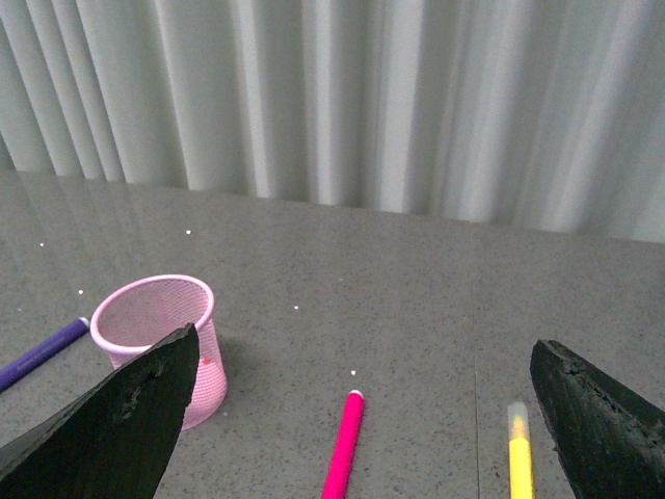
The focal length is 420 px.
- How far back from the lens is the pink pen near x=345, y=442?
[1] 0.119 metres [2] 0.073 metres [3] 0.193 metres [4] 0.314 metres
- 4
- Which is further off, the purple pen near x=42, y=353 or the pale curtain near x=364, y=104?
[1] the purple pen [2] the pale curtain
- 2
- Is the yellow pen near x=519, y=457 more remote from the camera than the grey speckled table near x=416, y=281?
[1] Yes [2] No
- 2
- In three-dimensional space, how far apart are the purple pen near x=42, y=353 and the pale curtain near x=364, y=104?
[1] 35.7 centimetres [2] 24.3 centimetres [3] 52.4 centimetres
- 3
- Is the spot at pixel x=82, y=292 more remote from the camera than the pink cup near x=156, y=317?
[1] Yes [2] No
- 1
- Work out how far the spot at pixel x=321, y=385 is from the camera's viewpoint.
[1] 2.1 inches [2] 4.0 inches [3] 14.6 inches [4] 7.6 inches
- 3
